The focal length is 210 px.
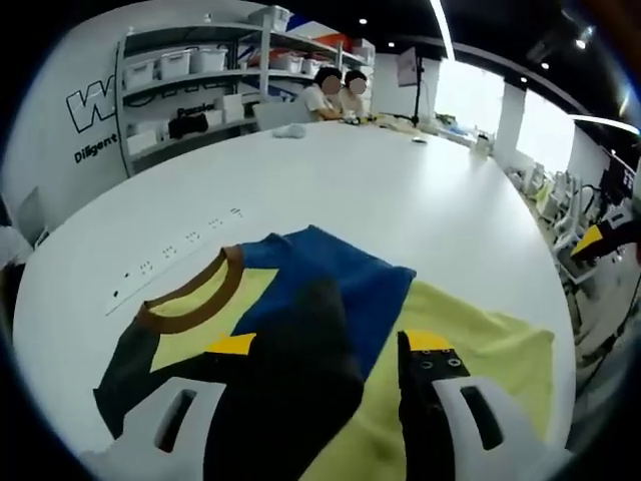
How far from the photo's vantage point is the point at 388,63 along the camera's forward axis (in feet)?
11.222

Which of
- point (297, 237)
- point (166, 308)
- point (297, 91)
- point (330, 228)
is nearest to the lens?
point (166, 308)

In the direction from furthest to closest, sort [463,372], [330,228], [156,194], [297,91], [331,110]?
[297,91]
[331,110]
[156,194]
[330,228]
[463,372]

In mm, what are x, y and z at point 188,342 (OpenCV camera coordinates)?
(-118, 88, 141)

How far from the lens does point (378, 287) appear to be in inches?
7.90

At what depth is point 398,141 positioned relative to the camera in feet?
2.892

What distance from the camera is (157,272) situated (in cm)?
20.1

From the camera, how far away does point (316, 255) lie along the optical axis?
23.8cm

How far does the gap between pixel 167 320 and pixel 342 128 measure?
1158 mm

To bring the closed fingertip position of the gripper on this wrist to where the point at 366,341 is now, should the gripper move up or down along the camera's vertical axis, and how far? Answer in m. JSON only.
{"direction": "down", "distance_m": 0.033}

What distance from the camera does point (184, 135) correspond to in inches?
53.15

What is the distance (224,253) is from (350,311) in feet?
0.508

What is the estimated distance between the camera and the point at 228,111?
66.48 inches

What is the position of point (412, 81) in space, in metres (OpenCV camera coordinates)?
(0.752, -1.375, 1.345)

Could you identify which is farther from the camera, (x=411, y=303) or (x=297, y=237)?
(x=297, y=237)

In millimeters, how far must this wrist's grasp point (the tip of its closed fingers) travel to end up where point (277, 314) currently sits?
61

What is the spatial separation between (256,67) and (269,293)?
8.751ft

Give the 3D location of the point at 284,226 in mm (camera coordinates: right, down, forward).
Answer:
(-55, -19, 288)

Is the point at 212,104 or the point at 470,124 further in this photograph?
the point at 470,124

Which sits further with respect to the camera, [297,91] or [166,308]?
[297,91]

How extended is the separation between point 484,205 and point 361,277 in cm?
42.0

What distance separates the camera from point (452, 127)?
2.742 metres

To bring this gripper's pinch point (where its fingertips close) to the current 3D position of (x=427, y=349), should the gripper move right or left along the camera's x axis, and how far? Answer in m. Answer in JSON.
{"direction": "right", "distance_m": 0.051}

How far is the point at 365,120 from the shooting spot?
50.59 inches

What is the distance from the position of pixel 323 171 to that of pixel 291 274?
315 mm

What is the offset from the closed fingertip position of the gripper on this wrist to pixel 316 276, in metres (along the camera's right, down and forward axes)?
(-0.006, -0.015, 0.089)

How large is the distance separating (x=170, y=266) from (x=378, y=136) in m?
1.010
